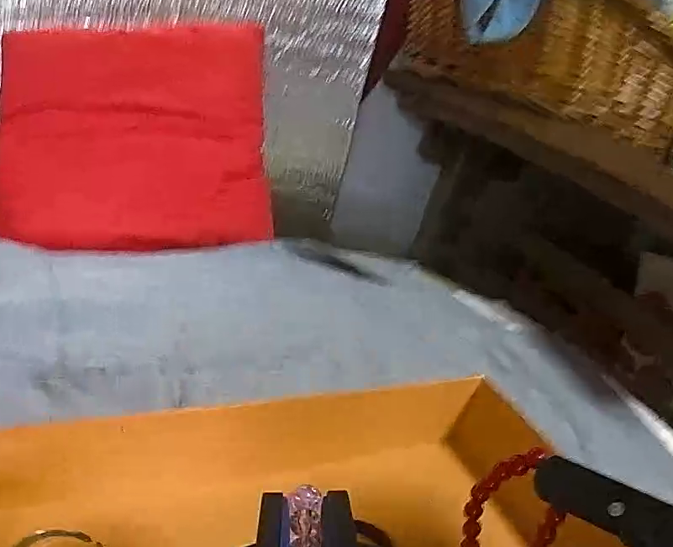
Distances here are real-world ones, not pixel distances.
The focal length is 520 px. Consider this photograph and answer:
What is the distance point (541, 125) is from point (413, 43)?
23.3 centimetres

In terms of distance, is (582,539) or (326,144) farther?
(326,144)

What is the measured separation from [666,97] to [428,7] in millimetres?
345

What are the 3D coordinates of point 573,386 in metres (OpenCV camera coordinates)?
(0.250, 0.108, 0.492)

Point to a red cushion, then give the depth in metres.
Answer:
(129, 134), 0.640 metres

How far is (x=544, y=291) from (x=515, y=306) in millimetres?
71

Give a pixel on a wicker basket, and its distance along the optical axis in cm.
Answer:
(556, 40), 54.1 cm

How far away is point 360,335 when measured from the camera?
0.48m

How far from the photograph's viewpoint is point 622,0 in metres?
0.49

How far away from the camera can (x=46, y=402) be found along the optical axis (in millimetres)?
307

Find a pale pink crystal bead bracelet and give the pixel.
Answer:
[302, 538]

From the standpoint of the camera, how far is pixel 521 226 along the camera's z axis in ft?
3.22

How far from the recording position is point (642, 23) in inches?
20.04

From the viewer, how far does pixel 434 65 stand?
0.67 metres

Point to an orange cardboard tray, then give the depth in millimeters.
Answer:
[161,460], 253 millimeters

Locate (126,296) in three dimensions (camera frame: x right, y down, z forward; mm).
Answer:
(-197, 17, 458)

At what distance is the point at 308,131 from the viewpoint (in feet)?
2.94

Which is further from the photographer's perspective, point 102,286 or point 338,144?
point 338,144

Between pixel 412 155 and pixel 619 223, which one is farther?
pixel 412 155

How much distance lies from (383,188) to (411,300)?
50.1 cm

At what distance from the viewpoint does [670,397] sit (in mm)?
684
